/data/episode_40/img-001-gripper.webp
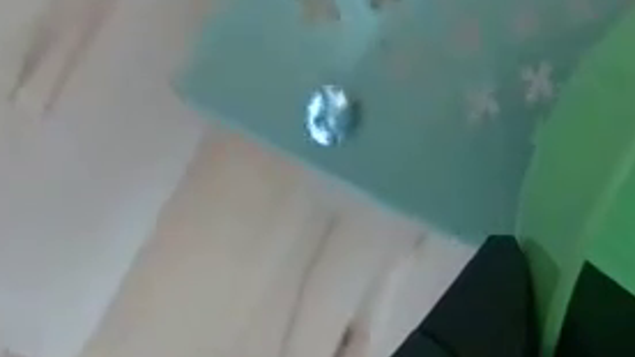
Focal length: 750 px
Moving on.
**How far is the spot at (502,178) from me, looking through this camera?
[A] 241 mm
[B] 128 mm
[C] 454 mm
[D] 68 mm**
B

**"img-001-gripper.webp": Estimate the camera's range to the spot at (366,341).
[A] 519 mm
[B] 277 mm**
B

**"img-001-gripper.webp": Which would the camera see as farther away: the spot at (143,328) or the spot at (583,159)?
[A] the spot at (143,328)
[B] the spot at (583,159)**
A

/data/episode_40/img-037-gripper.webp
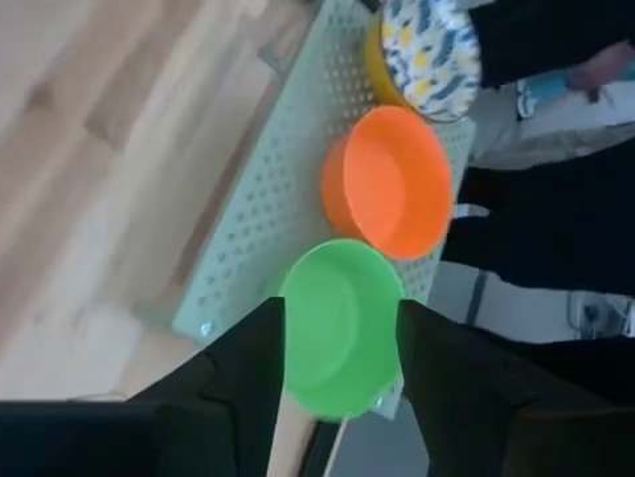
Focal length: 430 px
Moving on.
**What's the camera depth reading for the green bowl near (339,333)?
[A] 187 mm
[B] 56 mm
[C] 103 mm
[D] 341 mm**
D

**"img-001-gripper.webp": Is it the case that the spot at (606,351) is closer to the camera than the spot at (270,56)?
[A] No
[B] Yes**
B

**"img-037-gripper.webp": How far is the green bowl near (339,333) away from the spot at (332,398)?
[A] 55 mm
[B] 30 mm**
A

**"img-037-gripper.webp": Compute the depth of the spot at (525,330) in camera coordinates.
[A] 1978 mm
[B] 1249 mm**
A

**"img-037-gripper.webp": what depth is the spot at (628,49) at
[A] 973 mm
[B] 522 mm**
A

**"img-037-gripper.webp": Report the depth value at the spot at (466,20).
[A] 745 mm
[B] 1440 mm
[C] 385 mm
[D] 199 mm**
C

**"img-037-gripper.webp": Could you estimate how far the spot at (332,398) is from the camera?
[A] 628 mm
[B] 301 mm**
B

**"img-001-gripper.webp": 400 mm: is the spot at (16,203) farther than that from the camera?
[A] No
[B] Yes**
A

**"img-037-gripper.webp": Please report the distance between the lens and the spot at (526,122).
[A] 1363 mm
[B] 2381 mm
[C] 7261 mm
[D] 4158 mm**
B

